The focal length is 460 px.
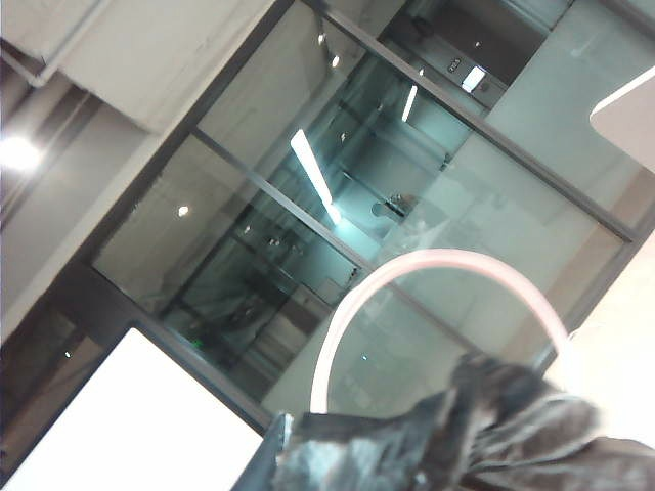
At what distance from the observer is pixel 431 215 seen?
292.0cm

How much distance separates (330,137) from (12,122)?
6.390ft

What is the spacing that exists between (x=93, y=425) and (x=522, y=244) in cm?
248.6

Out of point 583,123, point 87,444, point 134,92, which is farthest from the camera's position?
point 583,123

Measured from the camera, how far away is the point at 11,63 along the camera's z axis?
211.1 cm

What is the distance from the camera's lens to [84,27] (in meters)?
1.969

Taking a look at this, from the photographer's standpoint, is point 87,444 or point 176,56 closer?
point 87,444

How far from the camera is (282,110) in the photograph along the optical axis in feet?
11.756

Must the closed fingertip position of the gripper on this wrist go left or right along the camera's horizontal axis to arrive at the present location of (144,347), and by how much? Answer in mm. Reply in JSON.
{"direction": "left", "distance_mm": 441}

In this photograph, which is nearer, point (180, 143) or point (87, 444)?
point (87, 444)

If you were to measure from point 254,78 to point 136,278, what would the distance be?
64.25 inches

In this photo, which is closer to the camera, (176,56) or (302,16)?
(176,56)

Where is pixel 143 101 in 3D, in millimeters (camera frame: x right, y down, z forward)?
(-1006, -755, 2481)

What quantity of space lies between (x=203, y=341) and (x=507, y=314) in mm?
2157

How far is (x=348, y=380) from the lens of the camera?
9.376 feet

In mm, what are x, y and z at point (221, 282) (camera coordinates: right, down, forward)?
(-847, 293, 3522)

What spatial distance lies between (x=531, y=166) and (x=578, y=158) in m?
0.290

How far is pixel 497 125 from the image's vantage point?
9.511 feet

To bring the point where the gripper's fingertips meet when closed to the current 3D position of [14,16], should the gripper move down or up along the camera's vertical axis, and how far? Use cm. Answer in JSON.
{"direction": "up", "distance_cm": 91.6}

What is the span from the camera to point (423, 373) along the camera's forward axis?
2823 mm

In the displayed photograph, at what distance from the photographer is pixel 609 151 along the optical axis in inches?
111.27

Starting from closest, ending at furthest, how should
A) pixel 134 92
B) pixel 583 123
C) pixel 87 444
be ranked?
pixel 87 444
pixel 134 92
pixel 583 123

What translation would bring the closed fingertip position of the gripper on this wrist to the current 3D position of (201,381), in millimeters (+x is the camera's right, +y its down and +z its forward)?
(-303, 286, 1004)

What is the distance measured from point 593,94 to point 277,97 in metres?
2.088

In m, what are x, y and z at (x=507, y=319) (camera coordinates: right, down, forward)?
(1.051, 0.458, 2.828)

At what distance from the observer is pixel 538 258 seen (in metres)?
2.838

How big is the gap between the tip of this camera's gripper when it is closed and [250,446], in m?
1.080
